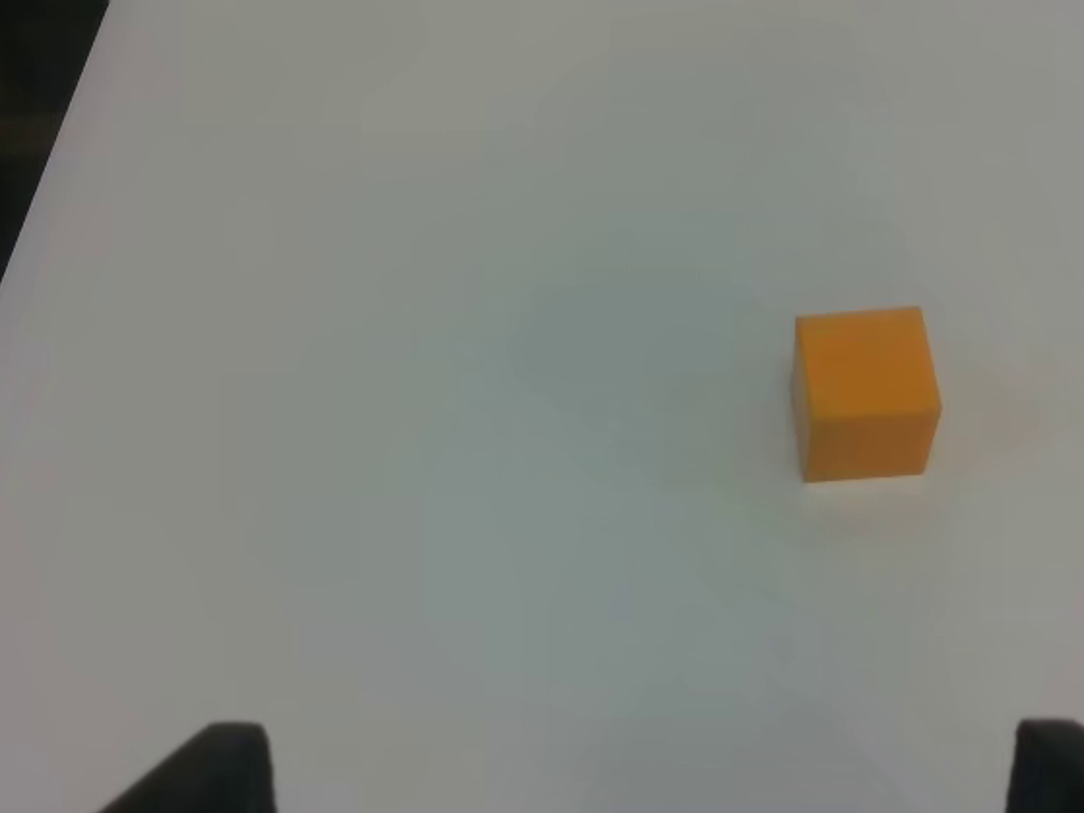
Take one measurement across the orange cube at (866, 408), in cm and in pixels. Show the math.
Real size ≈ 5.5 cm
Opposite edges: (859, 310), (872, 479)
Size in the image = √((872 − 859)² + (479 − 310)²) = 169 px
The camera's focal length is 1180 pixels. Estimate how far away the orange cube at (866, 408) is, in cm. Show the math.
Depth = focal length × real size / size in the image = 1180 × 5.5 / 169 = 38.4 cm
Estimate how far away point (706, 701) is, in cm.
36.0
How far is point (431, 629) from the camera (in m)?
0.380
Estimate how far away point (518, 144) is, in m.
0.487
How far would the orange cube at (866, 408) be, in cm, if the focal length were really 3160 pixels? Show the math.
Depth = focal length × real size / size in the image = 3160 × 5.5 / 169 = 102.8 cm
